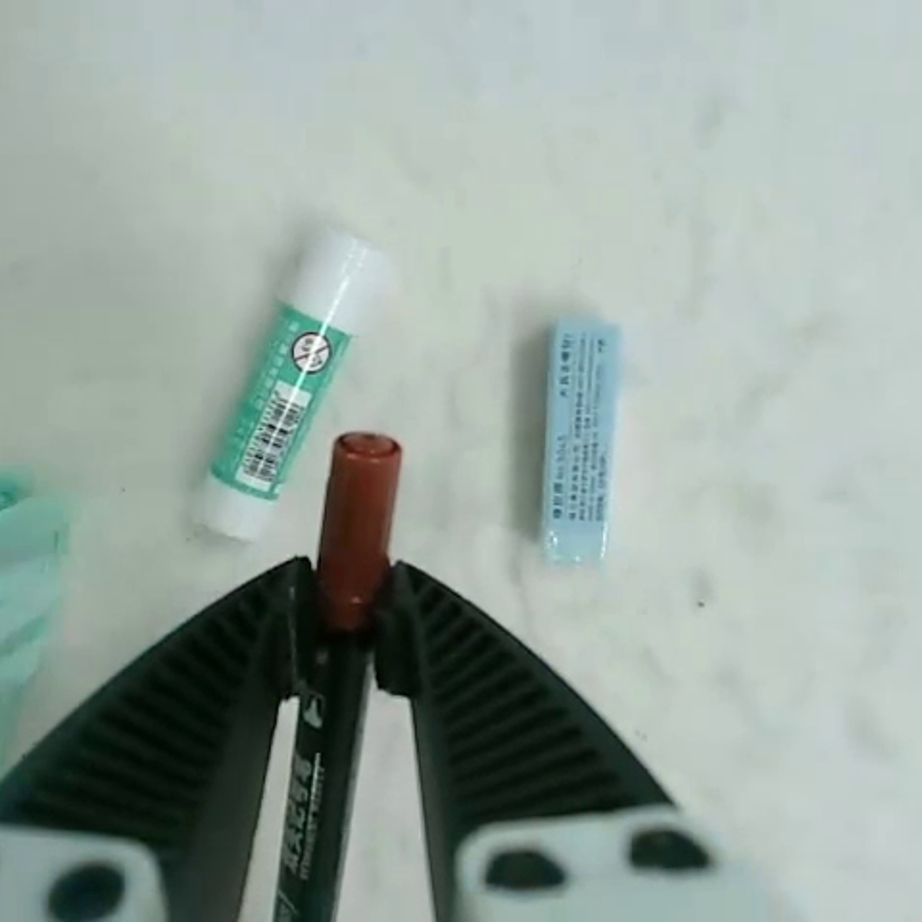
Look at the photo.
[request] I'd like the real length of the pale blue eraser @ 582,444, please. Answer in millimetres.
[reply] 60 millimetres.
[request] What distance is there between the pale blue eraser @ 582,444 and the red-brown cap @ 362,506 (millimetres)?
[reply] 96 millimetres.
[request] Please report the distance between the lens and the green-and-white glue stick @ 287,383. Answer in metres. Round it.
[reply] 0.21 metres.
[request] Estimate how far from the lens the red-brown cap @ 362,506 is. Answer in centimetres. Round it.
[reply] 13 centimetres.
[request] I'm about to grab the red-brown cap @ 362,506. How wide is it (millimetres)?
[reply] 11 millimetres.
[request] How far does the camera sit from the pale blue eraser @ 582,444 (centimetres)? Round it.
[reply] 21 centimetres.
